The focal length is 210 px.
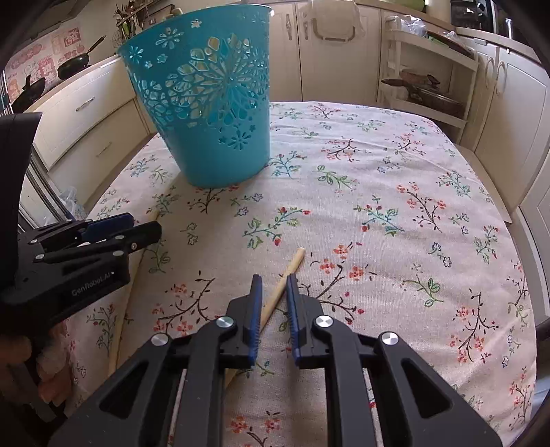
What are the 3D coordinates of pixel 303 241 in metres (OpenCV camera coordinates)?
(0.020, 0.008, 0.148)

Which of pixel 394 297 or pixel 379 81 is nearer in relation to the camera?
pixel 394 297

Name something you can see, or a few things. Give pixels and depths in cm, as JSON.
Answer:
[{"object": "floral-clothed worktop", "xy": [395, 193], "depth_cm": 16.8}]

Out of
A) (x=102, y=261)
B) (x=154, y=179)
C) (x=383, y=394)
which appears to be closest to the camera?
(x=383, y=394)

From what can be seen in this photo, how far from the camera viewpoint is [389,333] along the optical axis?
0.218ft

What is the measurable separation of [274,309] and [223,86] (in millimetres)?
151

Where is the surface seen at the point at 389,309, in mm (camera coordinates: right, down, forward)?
(69, 48, 108)

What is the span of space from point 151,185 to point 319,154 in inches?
7.56

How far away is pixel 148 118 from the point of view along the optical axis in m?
1.13

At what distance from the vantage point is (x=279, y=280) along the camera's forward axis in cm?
13.2

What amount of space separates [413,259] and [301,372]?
0.347ft

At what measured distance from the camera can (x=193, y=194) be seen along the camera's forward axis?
19.4cm

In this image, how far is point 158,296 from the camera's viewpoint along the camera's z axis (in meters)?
0.13

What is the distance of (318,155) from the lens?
212 millimetres

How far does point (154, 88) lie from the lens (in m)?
0.11

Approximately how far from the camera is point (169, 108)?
0.401 feet

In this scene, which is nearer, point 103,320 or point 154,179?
point 103,320

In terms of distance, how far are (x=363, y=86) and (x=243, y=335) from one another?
106.2cm
